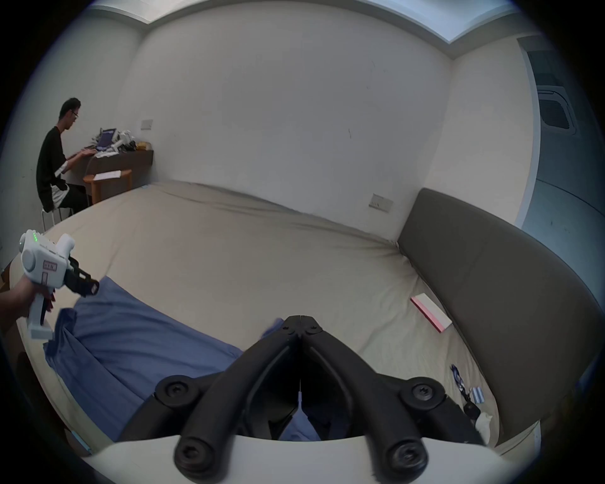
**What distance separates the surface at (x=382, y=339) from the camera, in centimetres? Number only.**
44.9

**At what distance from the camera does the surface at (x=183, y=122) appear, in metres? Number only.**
1.018

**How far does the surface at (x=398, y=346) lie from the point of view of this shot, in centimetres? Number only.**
43.2

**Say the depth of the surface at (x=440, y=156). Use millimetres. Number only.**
950

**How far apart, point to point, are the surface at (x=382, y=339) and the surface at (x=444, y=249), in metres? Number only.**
0.669

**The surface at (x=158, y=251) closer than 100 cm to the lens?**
yes

